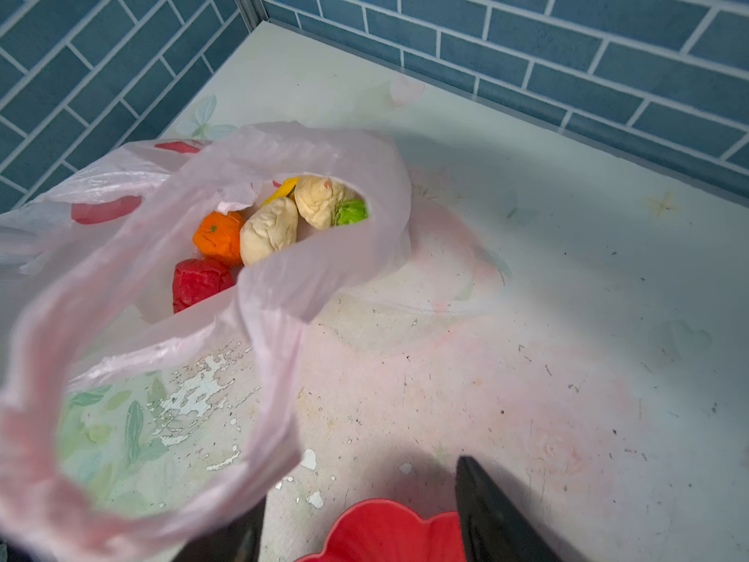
1. The fruits, relative to the gripper: left side or right side?
left
2. How much reach is still needed along the approach axis to get level with the fruits? I need it in mm. Leave out the unit.
260
